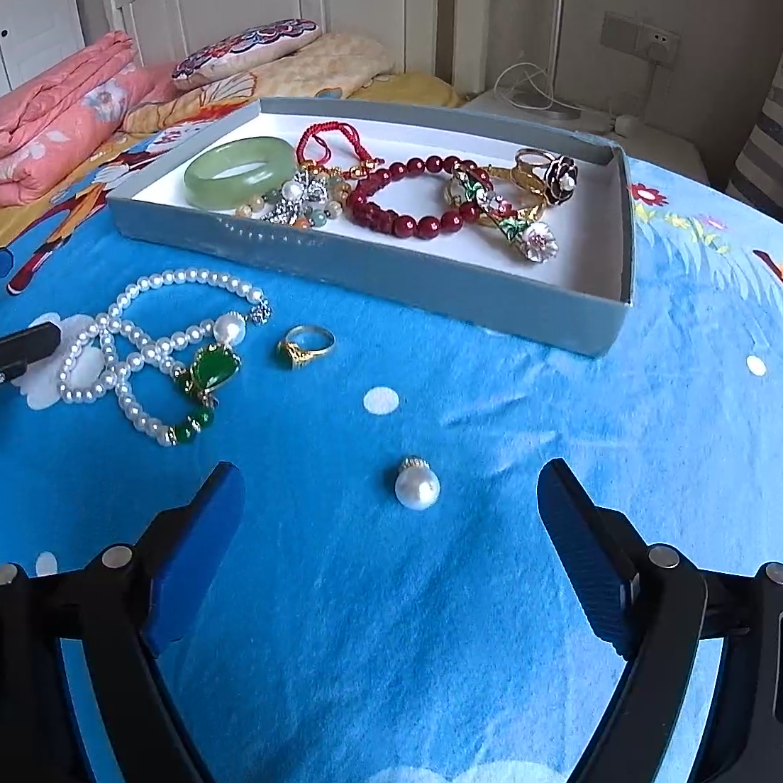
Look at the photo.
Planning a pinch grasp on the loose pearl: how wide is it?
about 0.014 m

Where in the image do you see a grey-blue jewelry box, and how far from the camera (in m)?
[390, 274], 0.176 m

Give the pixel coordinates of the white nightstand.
[617, 128]

